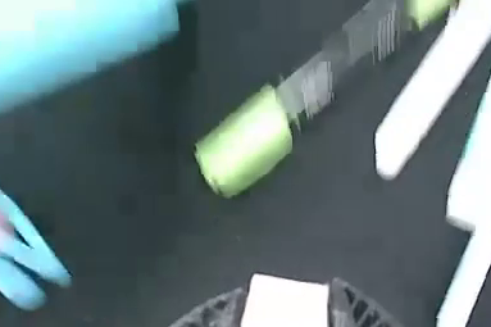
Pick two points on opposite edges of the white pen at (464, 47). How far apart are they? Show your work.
Actual span ≈ 1.9 cm
Opposite edges: (441, 32), (477, 56)
Span in pixels = √((477 − 441)² + (56 − 32)²) = 43 px
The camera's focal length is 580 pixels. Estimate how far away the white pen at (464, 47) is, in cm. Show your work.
Depth = focal length × actual span / span in pixels = 580 × 1.9 / 43 = 25.6 cm
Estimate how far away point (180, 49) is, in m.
0.229
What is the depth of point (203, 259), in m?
0.239
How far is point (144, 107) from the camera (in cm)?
22.9
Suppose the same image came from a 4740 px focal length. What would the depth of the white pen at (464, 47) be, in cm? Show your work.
Depth = focal length × actual span / span in pixels = 4740 × 1.9 / 43 = 209.4 cm
